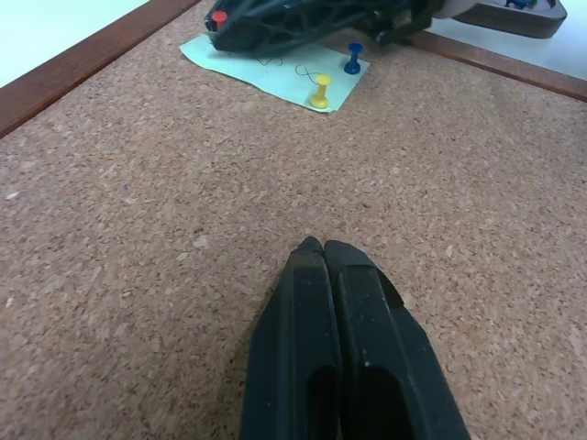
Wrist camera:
Seen from the camera, the blue pushpin at <353, 60> lies further off than the point at <173, 109> by about 27mm.
In this image, the depth of the point at <567, 54> is roughly 234mm.
From the point at <287, 245> to the blue pushpin at <353, 60> it is 104mm.
The point at <236, 215> and the point at <567, 54> sit about 256mm from each other.
Of the point at <470, 188> and the point at <161, 241>, the lower depth value goes to the point at <161, 241>.
The point at <302, 195> lies at roughly 120mm from the camera.
The distance from the point at <302, 195> to the point at <470, 188> is 64mm.
The point at <236, 215> is at a depth of 112mm.
